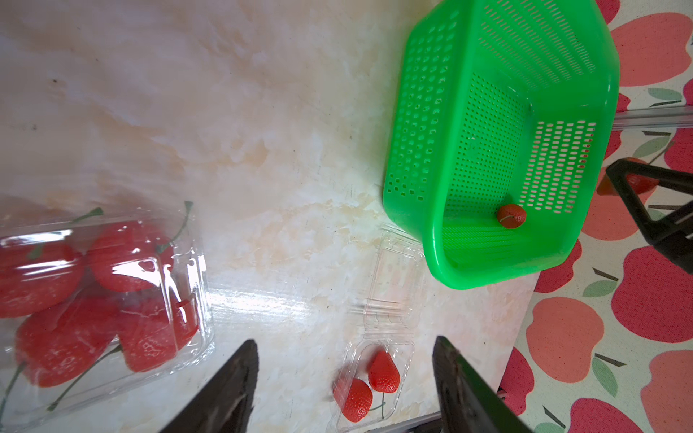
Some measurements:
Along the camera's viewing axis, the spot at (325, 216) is 23.5 centimetres out.
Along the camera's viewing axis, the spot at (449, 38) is 18.7 centimetres out.
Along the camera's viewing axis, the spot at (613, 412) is 51.2 centimetres out.
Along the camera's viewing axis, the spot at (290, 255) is 22.3 centimetres out.
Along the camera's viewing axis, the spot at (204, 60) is 16.0 centimetres out.
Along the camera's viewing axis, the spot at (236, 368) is 7.7 centimetres out.
